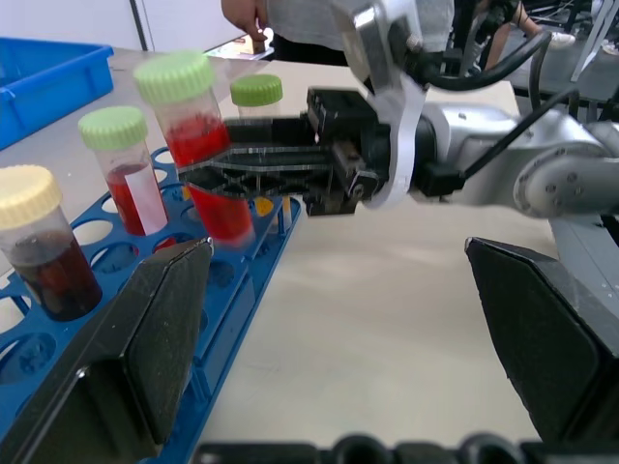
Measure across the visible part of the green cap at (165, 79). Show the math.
True size ~ 3.4 cm
Endpoints: (138, 87), (211, 68)
Size in pixels = sqrt((211 - 138)**2 + (87 - 68)**2) = 75 px
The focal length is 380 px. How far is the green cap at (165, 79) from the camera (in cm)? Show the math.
Depth = focal length * true size / size in pixels = 380 * 3.4 / 75 = 17.2 cm
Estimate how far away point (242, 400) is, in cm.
20.6
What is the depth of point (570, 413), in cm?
6.5
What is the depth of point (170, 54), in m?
0.188
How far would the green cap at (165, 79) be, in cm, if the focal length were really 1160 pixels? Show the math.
Depth = focal length * true size / size in pixels = 1160 * 3.4 / 75 = 52.6 cm
